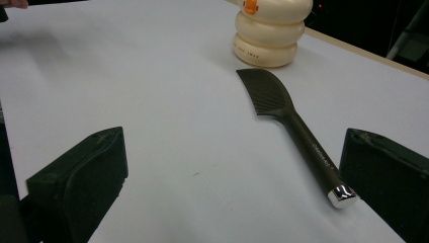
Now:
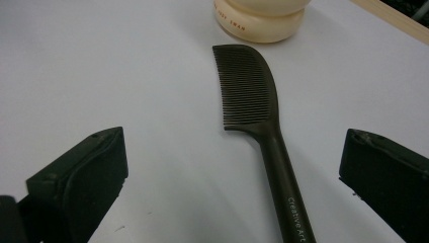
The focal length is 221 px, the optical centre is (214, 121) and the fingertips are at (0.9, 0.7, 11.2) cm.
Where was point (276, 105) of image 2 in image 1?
[290, 99]
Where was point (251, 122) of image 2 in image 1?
[274, 108]
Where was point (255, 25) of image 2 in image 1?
[265, 54]
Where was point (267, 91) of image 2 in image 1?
[282, 92]
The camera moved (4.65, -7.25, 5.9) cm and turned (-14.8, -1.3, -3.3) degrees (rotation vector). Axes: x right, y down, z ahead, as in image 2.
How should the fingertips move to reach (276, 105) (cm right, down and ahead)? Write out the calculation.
Match in image 1: (290, 99)
Lens distortion: small
With the camera's turn undone = (290, 99) rotated by (14.8, 1.3, 3.3) degrees = (303, 43)
Shift in y = 43 - 105 = -62 px
Pixels from centre = 43 - 121 = -78 px
Depth = (focal length * move down - pixels from centre * move ahead) / shift = (221 * (-7.25) - (-78) * 5.9) / (-62) = (-1602.25 - (-460.2)) / (-62) = -1142.05 / (-62) = 18.4 cm
Right of the camera = (x - centre x) * depth / focal length = (276 - 214) * 18.4 / 221 = 5.2 cm
Down from the camera = (y - centre y) * depth / focal length = (105 - 121) * 18.4 / 221 = -1.3 cm
Offset = (right, down, depth) - fingertips = (5.2, -1.3, 18.4) - (0.9, 0.7, 11.2) = (4.3, -2.0, 7.2) cm
Between the fingers? no
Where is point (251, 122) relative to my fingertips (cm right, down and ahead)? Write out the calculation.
Match in image 1: (274, 108)
Lens distortion: small
With the camera's turn undone = (274, 108) rotated by (14.8, 1.3, 3.3) degrees = (285, 52)
Shift in y = 52 - 122 = -70 px
Pixels from centre = 52 - 121 = -69 px
Depth = (focal length * move down - pixels from centre * move ahead) / shift = (221 * (-7.25) - (-69) * 5.9) / (-70) = (-1602.25 - (-407.1)) / (-70) = -1195.15 / (-70) = 17.1 cm
Right of the camera = (x - centre x) * depth / focal length = (251 - 214) * 17.1 / 221 = 2.9 cm
Down from the camera = (y - centre y) * depth / focal length = (122 - 121) * 17.1 / 221 = 0.1 cm
Offset = (right, down, depth) - fingertips = (2.9, 0.1, 17.1) - (0.9, 0.7, 11.2) = (2.0, -0.6, 5.9) cm
Between the fingers? no
